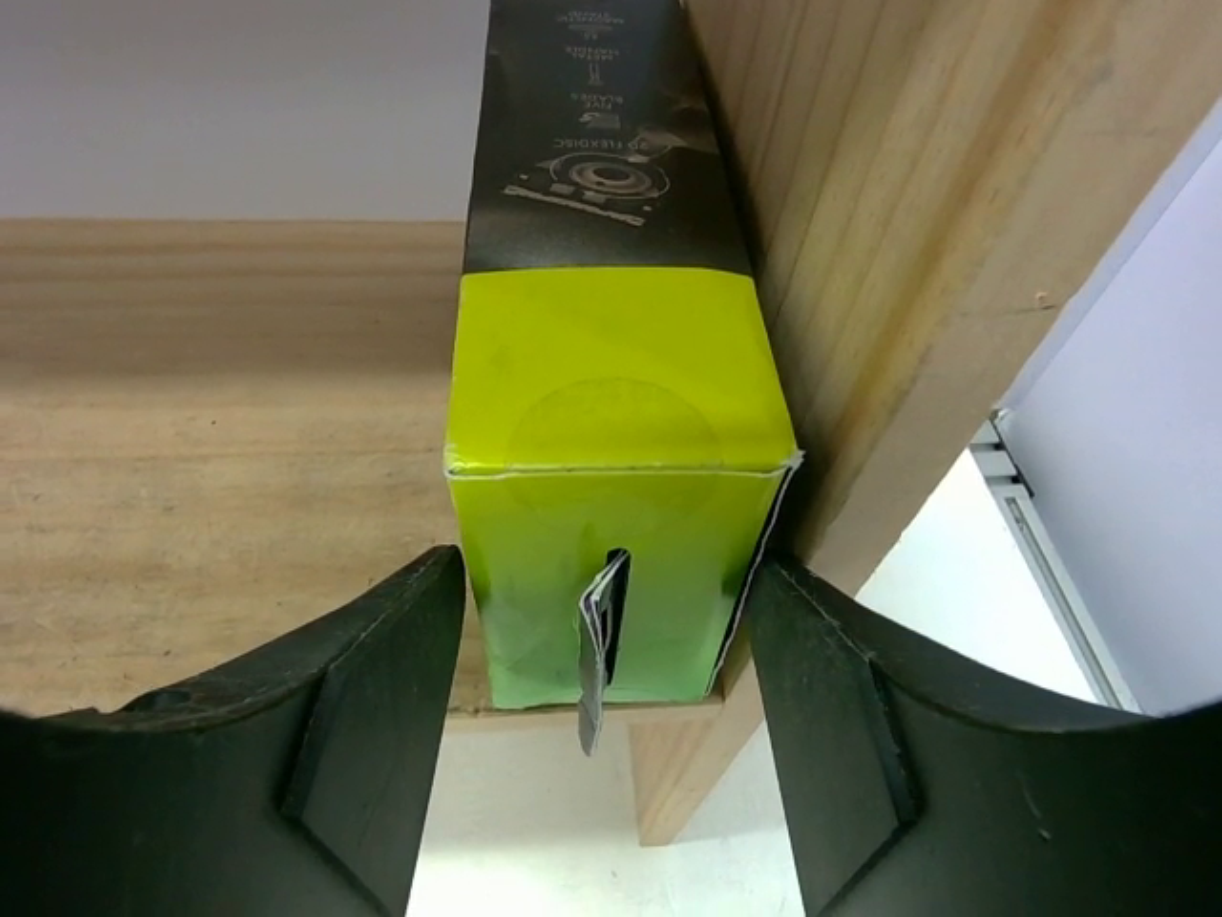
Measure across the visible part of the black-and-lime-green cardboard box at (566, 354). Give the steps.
Physical size ≈ 5.2 cm
Endpoints: (455, 354), (770, 354)
Apparent size = 770 − 455 = 315 px
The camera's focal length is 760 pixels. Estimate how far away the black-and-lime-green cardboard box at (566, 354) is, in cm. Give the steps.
Depth = focal length × physical size ÷ apparent size = 760 × 5.2 ÷ 315 = 12.5 cm
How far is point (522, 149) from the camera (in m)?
0.158
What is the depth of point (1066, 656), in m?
0.437
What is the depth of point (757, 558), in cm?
13.5
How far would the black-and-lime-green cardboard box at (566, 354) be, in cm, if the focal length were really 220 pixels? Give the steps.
Depth = focal length × physical size ÷ apparent size = 220 × 5.2 ÷ 315 = 3.6 cm
